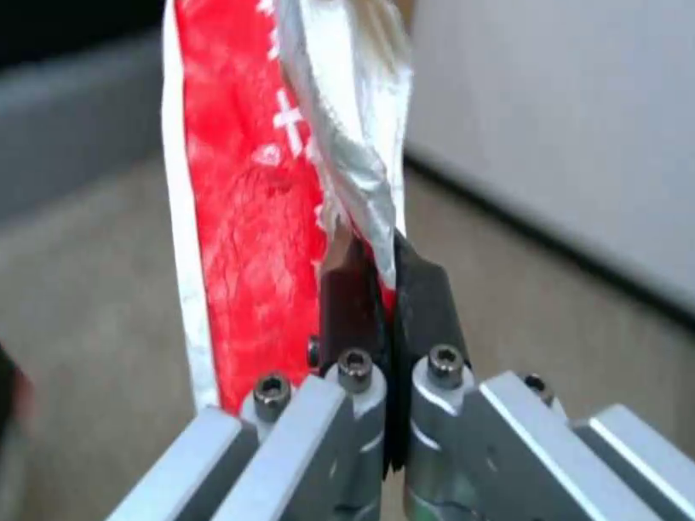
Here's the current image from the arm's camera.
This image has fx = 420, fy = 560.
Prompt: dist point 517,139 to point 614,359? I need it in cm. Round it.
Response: Roughly 37 cm.

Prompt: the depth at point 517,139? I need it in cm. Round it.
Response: Roughly 88 cm.

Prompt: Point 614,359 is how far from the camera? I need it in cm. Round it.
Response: Roughly 76 cm.

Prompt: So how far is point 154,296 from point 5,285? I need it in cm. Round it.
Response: Roughly 24 cm.

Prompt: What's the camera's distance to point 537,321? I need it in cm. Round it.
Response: Roughly 79 cm.

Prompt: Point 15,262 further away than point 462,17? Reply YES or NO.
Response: NO.

